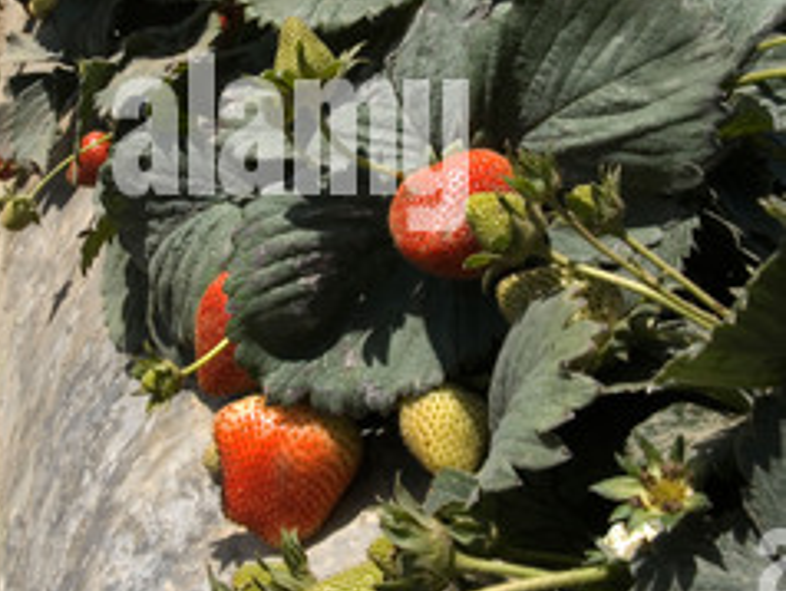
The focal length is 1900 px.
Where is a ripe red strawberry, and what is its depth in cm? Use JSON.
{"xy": [282, 467], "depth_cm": 53.7}
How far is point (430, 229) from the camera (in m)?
0.51
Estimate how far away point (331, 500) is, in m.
0.54
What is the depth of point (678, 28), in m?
0.51
